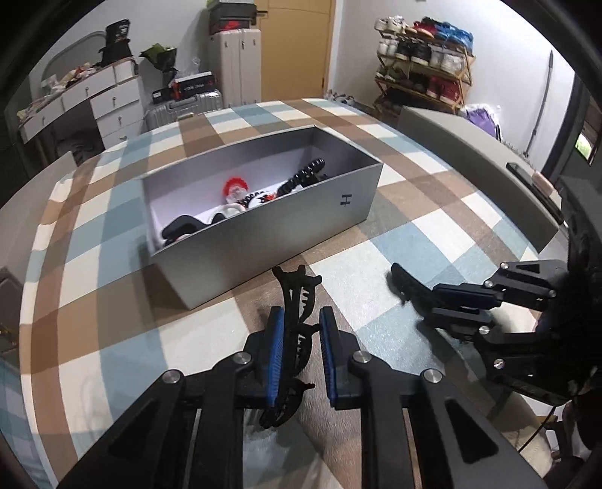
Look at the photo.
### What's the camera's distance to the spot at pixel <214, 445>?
approx. 4.0cm

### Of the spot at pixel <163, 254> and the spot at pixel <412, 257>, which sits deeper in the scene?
the spot at pixel <412, 257>

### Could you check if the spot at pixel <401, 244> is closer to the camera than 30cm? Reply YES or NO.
YES

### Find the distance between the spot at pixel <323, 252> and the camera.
approx. 19.2cm

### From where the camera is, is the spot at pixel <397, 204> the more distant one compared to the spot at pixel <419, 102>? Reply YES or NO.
NO

